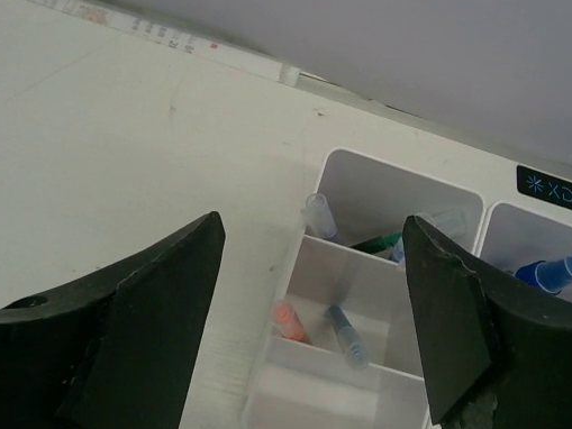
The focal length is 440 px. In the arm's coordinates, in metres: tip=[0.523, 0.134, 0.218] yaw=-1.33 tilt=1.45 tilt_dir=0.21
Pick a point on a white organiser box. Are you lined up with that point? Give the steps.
White organiser box: pixel (306, 395)
Going straight down, the gripper lands at: (277, 303)
Error right in the picture ≈ 0.034 m
Error up in the picture ≈ -0.034 m
Picture right, in the arm's axes = (cos(yaw), sin(yaw)) = (cos(-1.33), sin(-1.33)) = (0.238, -0.971)
Picture up, in the arm's axes = (-sin(yaw), cos(yaw)) = (0.971, 0.238)
Move = error right · picture right + error up · picture up = 0.034 · (0.238, -0.971) + (-0.034) · (0.971, 0.238) = (-0.025, -0.041) m
Target = tip + move = (0.523, 0.134) + (-0.025, -0.041) = (0.498, 0.093) m
Length of the move = √((-0.025)² + (-0.041)²) = 0.048 m
Lined up (within 0.02 m)? 0.048 ≥ 0.02, so no
